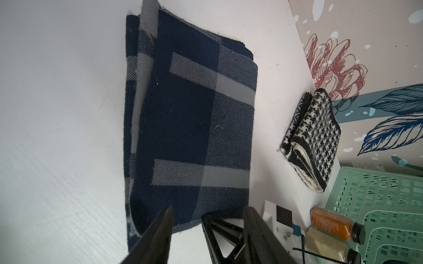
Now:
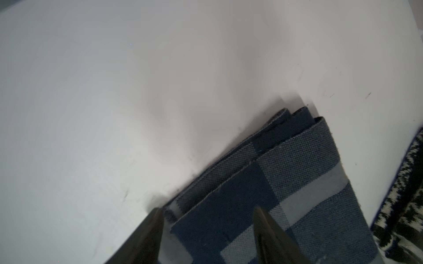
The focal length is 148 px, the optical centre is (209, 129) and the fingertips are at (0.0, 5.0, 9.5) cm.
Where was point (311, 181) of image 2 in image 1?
[238, 82]
